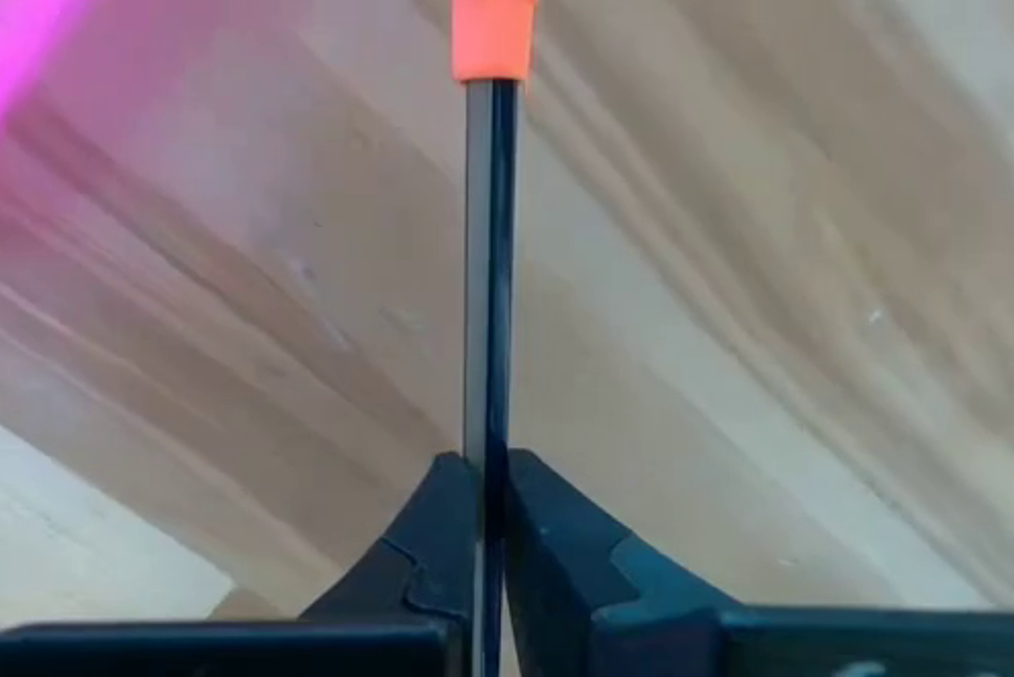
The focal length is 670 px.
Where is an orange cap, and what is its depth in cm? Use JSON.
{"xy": [481, 50], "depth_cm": 8.8}
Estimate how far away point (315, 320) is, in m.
0.12
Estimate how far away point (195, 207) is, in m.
0.12
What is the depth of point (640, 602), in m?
0.06
